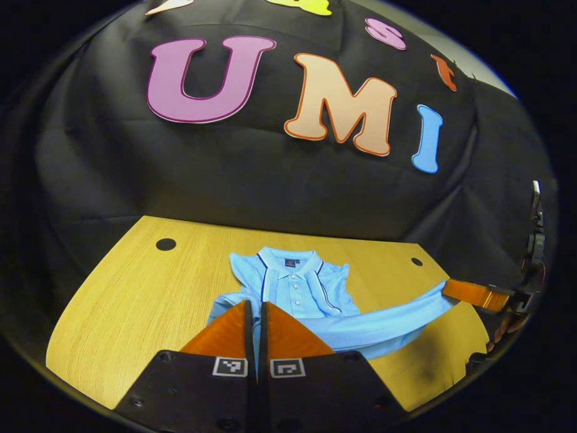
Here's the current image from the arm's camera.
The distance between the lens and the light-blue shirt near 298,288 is 40.4 cm.
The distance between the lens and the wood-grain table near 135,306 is 24.3 cm.
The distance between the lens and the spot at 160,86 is 30.7 cm.
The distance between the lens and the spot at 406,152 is 52.2 cm.
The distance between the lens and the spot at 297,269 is 47.9 cm.
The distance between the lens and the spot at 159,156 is 40.4 cm.
